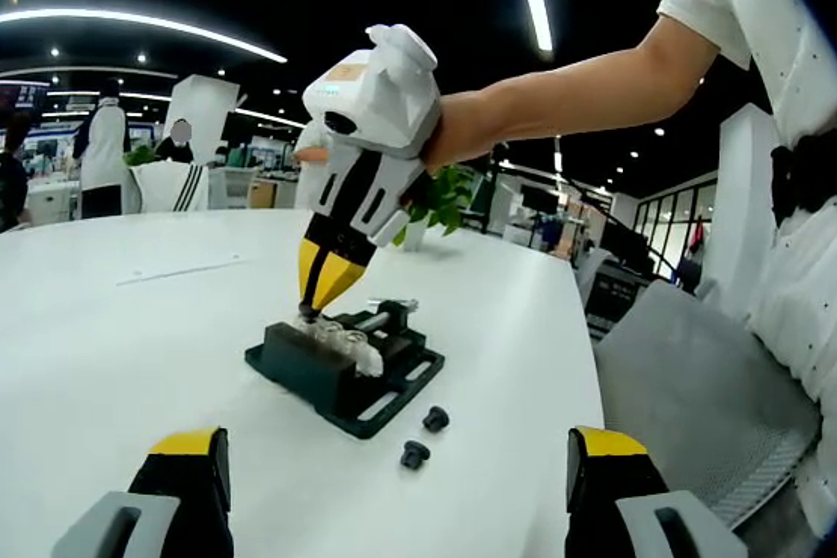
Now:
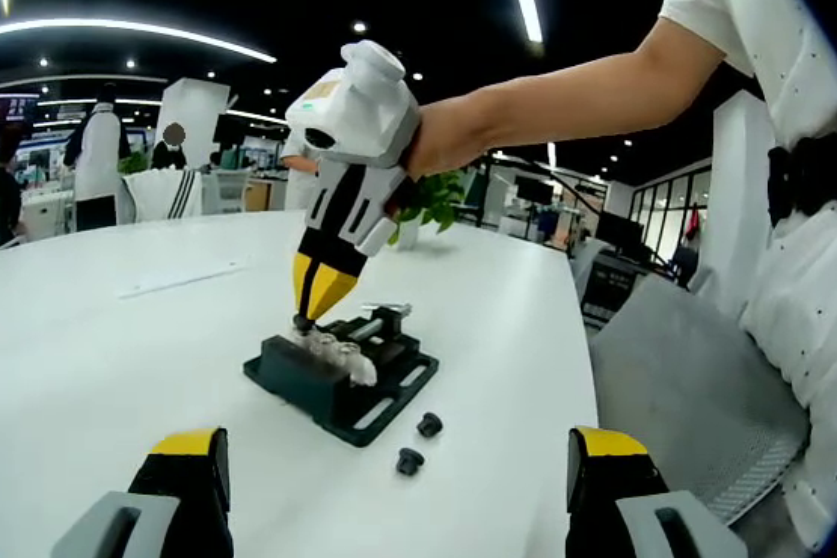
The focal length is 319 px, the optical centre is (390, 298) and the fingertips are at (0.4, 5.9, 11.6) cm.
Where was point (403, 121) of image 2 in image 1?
[429, 113]
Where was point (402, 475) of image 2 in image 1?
[407, 469]
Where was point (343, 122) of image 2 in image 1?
[367, 109]
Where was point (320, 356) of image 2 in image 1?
[325, 344]
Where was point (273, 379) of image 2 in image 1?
[275, 367]
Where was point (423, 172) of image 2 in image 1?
[440, 166]
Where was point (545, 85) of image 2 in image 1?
[553, 79]
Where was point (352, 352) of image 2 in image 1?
[358, 341]
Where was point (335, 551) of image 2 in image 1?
[336, 545]
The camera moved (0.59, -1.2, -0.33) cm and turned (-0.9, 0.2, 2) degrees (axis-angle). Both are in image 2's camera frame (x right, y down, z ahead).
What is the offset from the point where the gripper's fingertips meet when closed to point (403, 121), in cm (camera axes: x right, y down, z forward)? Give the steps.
Same point in image 1: (429, 113)
Lens distortion: too large to triangulate
Estimated depth ~ 19.3 cm
Right of the camera ~ 0.9 cm
Down from the camera ~ -12.0 cm
From the fingertips = (right, down, depth) - fingertips = (0.9, -12.0, 19.3) - (0.4, 5.9, 11.6) = (0.5, -17.9, 7.7) cm
Between the fingers? no
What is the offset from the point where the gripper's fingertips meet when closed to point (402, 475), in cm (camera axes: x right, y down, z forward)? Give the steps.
Same point in image 1: (407, 469)
Lens distortion: too large to triangulate
Estimated depth ~ 19.9 cm
Right of the camera ~ 0.9 cm
Down from the camera ~ 12.4 cm
From the fingertips = (right, down, depth) - fingertips = (0.9, 12.4, 19.9) - (0.4, 5.9, 11.6) = (0.5, 6.5, 8.3) cm
Between the fingers? no
